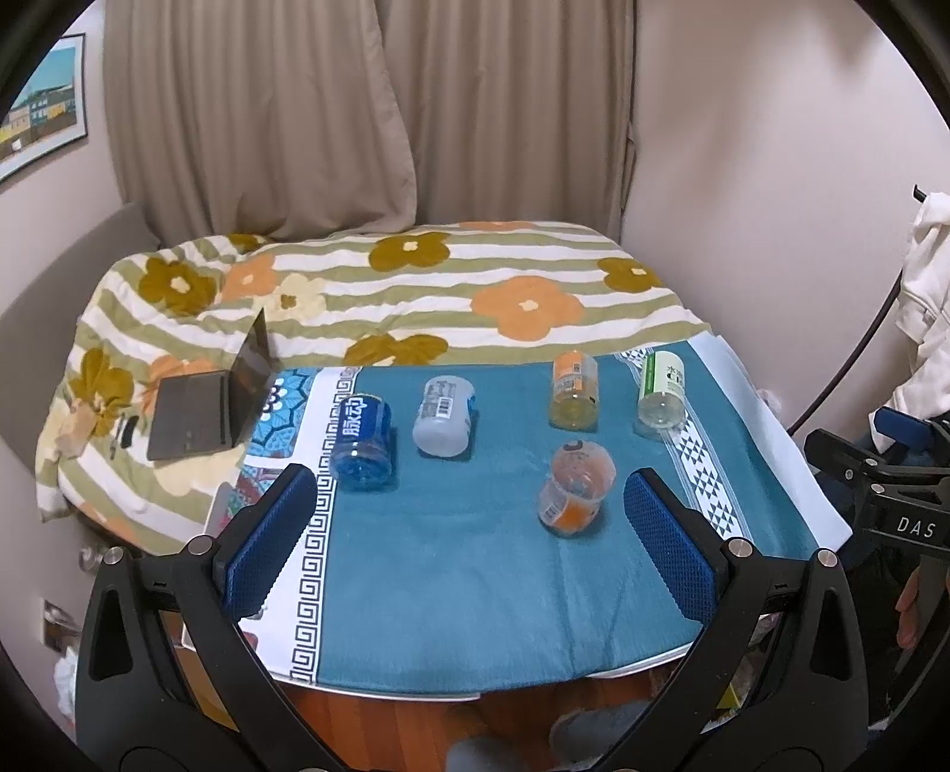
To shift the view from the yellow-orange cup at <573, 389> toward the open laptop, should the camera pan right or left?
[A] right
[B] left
[B] left
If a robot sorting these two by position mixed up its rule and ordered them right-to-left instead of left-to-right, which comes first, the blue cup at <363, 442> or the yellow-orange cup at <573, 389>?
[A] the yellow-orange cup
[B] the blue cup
[A] the yellow-orange cup
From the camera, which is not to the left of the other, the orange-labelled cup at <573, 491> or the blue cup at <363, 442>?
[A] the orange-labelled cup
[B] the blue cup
[A] the orange-labelled cup
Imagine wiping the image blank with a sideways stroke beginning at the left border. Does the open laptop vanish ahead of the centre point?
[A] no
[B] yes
[B] yes
